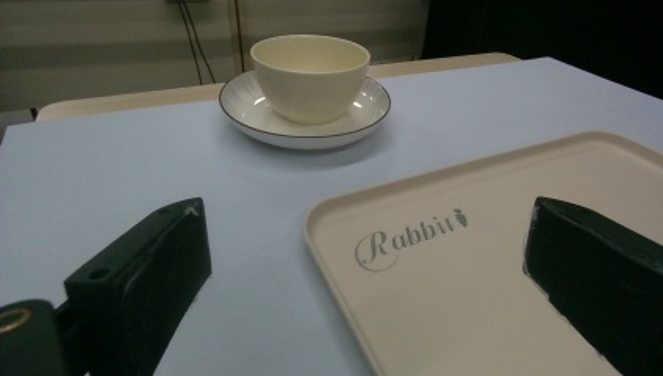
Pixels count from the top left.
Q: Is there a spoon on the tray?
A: No, there is no spoon on the tray.
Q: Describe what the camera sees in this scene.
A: A cream bowl sits on a pale saucer with a dark rim, on a table with a light bluish-white surface. A beige tray with writing on it lies nearer the camera on the right. Two dark gripper fingers reach in from the lower left and lower right.
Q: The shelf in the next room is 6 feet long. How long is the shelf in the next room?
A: 6 feet
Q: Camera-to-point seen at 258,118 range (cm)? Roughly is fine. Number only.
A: 36
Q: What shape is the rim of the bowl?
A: Round
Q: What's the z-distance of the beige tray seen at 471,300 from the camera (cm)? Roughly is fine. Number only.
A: 22
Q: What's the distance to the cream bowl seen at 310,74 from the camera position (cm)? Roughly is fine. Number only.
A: 30
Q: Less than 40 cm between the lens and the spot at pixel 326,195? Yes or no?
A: Yes
